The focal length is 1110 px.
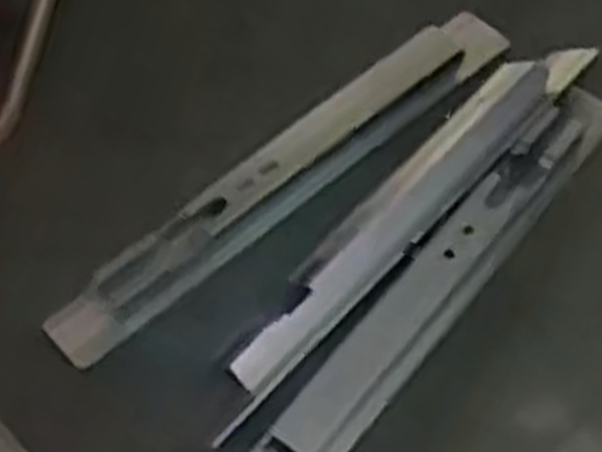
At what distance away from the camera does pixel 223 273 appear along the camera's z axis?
40.5cm

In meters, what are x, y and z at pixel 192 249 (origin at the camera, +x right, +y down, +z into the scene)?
(-0.040, 0.009, 0.409)

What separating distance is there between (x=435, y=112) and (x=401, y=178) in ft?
0.131

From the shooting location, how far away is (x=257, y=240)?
410 millimetres

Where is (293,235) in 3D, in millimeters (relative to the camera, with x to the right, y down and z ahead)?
(-3, 4, 407)

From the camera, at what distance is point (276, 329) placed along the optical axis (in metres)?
0.381

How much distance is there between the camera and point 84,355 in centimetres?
39.9

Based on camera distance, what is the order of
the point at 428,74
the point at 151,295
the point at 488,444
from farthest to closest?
the point at 428,74, the point at 151,295, the point at 488,444

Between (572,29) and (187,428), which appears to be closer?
(187,428)

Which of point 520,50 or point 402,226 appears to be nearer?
point 402,226

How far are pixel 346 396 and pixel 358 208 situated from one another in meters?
0.072

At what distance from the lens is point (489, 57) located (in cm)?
46.1

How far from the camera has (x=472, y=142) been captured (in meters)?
0.424

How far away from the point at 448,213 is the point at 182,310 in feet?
0.341

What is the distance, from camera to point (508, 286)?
1.317ft

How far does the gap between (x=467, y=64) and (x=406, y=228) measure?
0.293 feet

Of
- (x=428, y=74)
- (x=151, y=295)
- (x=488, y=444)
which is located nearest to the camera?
(x=488, y=444)

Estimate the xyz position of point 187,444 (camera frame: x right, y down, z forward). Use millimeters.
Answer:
(-39, 74, 373)

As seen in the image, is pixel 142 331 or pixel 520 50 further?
pixel 520 50

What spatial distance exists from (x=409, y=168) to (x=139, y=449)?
14.3 cm

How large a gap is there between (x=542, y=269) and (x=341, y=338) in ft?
0.265

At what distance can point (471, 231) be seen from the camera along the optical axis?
1.328 feet

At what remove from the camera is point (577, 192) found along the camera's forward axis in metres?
0.420
